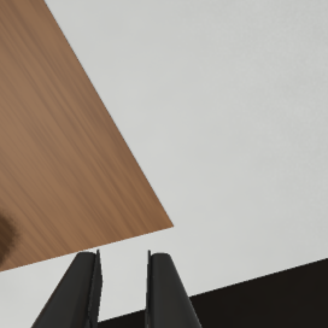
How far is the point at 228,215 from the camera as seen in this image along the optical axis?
0.365m

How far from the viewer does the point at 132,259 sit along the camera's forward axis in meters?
0.403

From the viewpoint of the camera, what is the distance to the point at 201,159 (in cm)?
32.7

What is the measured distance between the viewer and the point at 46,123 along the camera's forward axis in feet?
1.003

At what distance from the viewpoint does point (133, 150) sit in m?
0.322

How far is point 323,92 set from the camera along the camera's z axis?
28.8 centimetres
